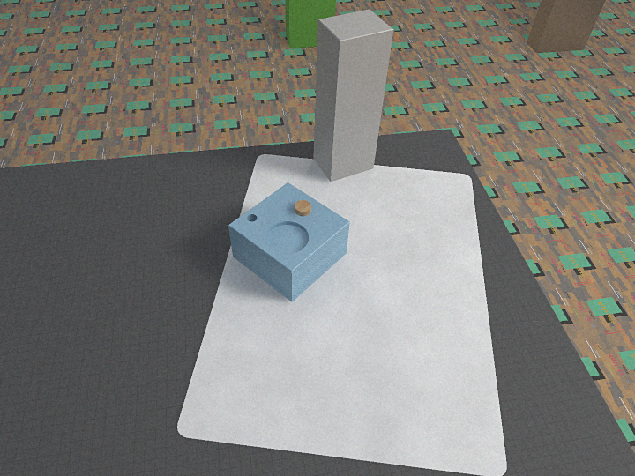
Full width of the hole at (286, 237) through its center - 4.5 cm
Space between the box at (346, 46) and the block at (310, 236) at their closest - 7.7 cm
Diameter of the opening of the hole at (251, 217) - 1.1 cm
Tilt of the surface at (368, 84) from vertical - 0°
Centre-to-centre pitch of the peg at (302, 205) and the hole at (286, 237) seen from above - 4.2 cm
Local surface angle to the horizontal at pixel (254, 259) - 90°
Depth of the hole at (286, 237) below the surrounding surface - 0.6 cm
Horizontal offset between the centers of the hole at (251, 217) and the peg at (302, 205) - 5.4 cm
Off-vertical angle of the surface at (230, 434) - 90°
